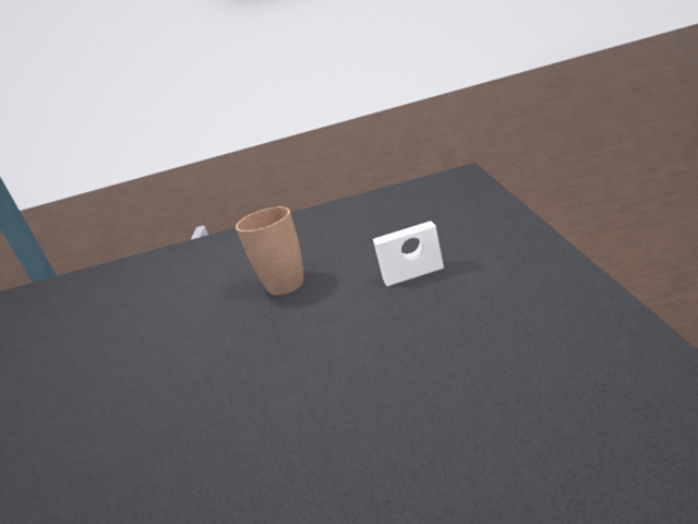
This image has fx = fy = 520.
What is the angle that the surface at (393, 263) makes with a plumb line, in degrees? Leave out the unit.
0
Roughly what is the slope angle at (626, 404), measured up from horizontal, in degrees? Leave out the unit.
0
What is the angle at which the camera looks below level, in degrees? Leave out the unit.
26
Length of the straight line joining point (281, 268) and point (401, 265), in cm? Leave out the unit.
17
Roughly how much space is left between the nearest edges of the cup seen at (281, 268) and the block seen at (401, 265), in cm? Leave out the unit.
12
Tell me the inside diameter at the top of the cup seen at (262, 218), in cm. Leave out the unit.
8
